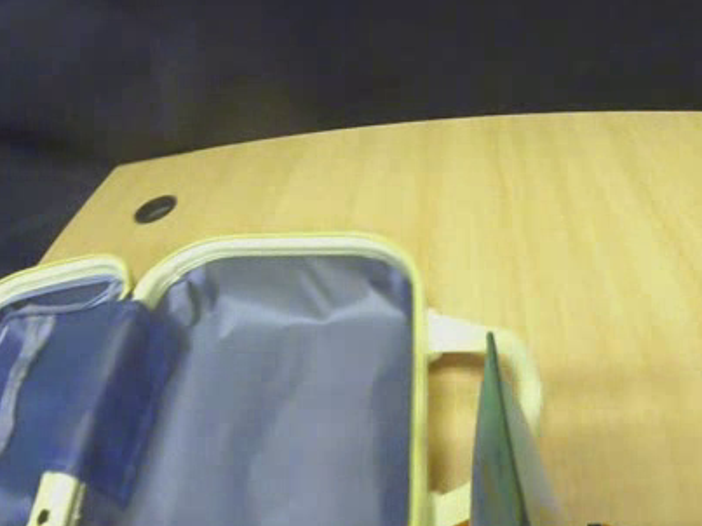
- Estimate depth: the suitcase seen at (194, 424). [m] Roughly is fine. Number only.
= 0.38
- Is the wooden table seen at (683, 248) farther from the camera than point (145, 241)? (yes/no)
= No.
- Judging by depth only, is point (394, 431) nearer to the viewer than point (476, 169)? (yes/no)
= Yes.
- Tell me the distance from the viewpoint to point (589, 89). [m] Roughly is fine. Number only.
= 0.58
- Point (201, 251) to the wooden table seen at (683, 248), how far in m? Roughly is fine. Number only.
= 0.40
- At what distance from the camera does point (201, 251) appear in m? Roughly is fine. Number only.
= 0.43
